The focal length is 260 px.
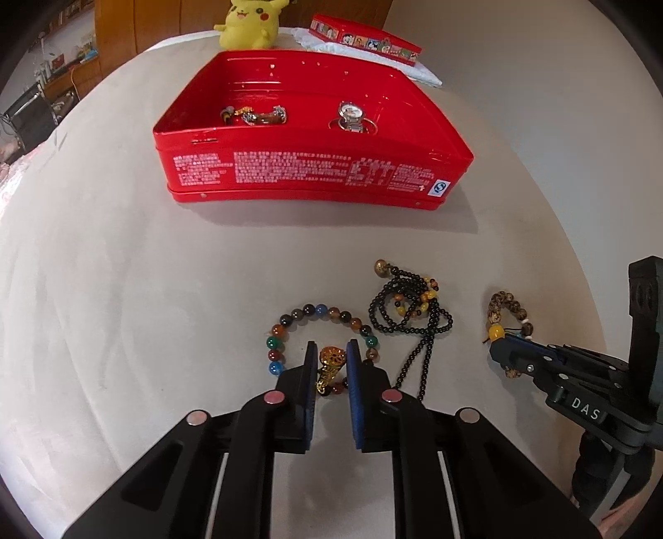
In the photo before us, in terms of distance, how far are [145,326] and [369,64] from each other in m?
0.393

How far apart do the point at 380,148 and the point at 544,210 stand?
39.2 cm

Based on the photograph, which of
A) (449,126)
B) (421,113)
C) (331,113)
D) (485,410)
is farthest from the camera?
(331,113)

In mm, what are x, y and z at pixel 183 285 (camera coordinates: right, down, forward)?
(-98, 2, 148)

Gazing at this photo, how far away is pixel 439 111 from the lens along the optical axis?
0.204 meters

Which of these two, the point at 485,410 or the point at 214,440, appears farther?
the point at 485,410

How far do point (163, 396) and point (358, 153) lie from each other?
20.3 centimetres

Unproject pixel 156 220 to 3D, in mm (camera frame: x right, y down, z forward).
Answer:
(-139, -49, 162)

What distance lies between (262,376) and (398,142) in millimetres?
175

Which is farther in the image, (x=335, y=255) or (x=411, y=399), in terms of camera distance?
(x=335, y=255)

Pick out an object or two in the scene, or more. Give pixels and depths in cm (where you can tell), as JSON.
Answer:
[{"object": "yellow plush toy", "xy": [248, 23]}, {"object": "open red tin", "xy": [306, 165], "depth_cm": 16.4}, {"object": "black bead necklace", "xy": [408, 314]}, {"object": "multicoloured bead bracelet", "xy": [308, 311]}, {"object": "watch", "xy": [350, 113], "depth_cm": 23.9}]

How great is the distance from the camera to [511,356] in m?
0.146

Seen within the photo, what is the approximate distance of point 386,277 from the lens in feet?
0.600

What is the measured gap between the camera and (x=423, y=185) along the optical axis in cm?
19.3

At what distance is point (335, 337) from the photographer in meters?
0.158

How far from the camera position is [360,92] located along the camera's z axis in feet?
0.969

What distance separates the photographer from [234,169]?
0.156m

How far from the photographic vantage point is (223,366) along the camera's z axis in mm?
134
